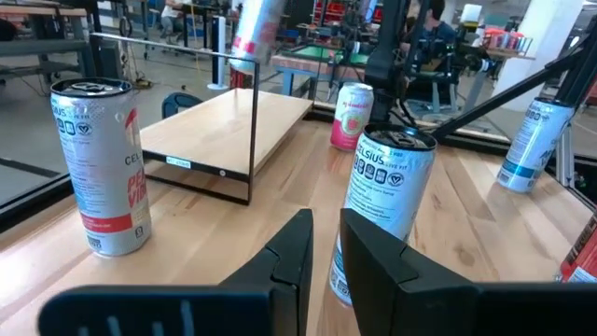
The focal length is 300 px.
**Question:** Once the image is turned upside down by a half-turn rotation, is the tall silver can seen at (548, 116) on the left or right of the pink can seen at (355, 96)?
**Answer:** Left

**Question:** Suppose this photo were printed on window glass so it reads correctly from indoors. Seen from indoors, is the pink can seen at (355, 96) to the left or right of the tall silver can seen at (548, 116)?
**Answer:** Left

**Question:** If a loop walks image rows from top to bottom, which of the red Coca-Cola Zero Sugar can seen at (579, 265) or the tall silver can seen at (548, 116) does it hit last?
**Answer:** The red Coca-Cola Zero Sugar can

**Question:** Cropping in from just one edge, from which edge, top or bottom, would the tall silver can seen at (548, 116) survive longer than the red Coca-Cola Zero Sugar can seen at (579, 265)?
**Answer:** Bottom

